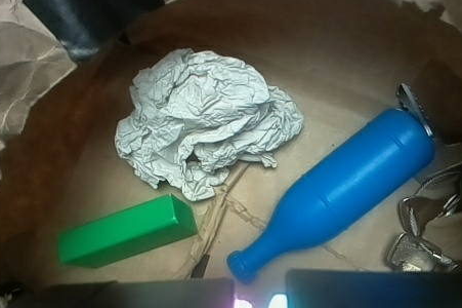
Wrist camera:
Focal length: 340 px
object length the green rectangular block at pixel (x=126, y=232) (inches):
2.7
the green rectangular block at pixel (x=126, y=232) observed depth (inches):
6.2
